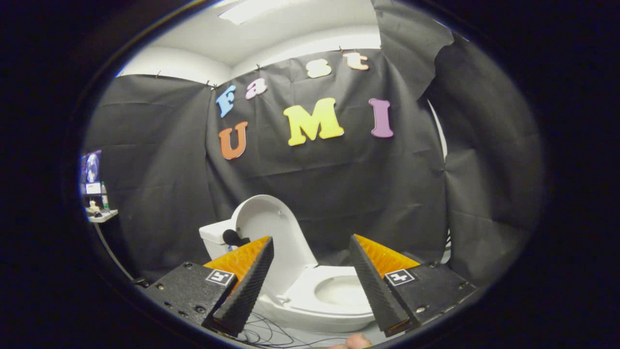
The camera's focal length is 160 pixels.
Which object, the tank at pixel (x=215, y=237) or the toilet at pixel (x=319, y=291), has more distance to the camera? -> The more distant is the toilet.
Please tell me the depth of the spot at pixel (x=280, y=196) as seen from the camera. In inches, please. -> Estimated at 45.8 in.
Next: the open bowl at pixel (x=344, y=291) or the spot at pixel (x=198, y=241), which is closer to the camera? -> The closer one is the open bowl at pixel (x=344, y=291).
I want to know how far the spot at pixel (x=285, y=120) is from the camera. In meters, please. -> It's roughly 1.102 m from the lens.
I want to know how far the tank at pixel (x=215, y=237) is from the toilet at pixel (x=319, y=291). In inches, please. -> Roughly 17.2 in in a straight line.
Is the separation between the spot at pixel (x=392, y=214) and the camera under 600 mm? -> no
